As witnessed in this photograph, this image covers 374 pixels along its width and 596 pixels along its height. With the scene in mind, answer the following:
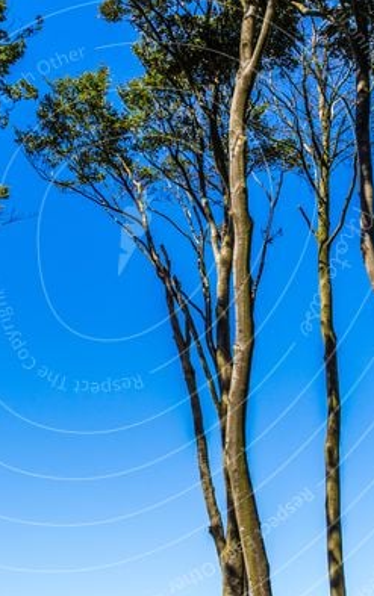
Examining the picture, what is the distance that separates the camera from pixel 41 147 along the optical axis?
74.0ft

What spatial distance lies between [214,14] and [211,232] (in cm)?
427

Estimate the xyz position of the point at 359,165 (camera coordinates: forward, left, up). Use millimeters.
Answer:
(14409, -2422, 1869)

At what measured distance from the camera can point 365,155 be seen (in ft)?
46.8

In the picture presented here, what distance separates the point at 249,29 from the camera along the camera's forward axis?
12.9m

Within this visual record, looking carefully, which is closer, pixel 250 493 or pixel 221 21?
pixel 250 493

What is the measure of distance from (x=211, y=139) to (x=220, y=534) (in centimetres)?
747

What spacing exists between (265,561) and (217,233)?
9782mm

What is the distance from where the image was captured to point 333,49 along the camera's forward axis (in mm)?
19859

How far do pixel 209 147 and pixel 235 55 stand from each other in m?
1.90

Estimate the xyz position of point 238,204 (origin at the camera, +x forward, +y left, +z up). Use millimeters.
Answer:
(11985, -602, 1099)

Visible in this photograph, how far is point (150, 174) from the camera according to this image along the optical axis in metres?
21.6

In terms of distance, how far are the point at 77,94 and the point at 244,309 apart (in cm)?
1216

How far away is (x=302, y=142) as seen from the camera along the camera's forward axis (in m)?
20.4

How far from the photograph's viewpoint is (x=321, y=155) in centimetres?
2028

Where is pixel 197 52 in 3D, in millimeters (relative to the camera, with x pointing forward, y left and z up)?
(19986, -205, 4860)

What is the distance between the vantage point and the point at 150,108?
2143cm

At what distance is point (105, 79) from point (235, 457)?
13.2 m

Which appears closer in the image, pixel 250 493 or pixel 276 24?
pixel 250 493

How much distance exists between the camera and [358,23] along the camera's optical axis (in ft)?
49.1
